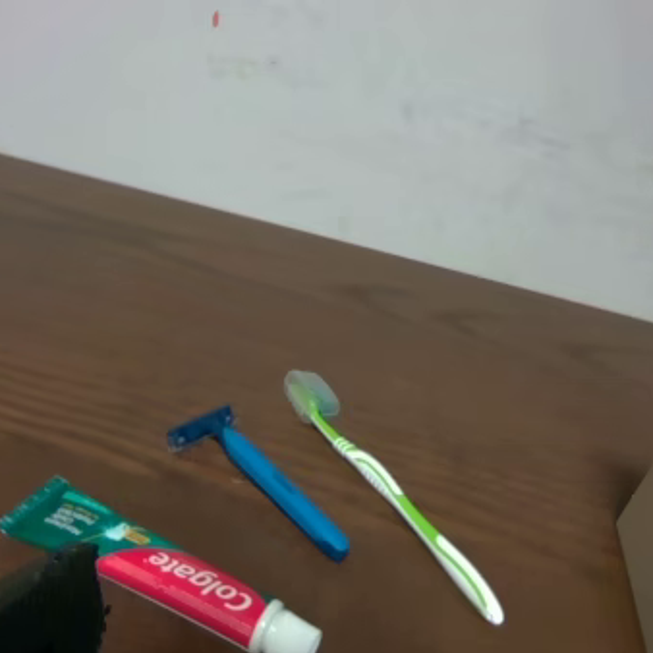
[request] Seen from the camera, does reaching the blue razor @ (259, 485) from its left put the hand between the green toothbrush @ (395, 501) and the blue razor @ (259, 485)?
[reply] no
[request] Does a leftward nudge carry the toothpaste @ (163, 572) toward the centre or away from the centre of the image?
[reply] away from the centre
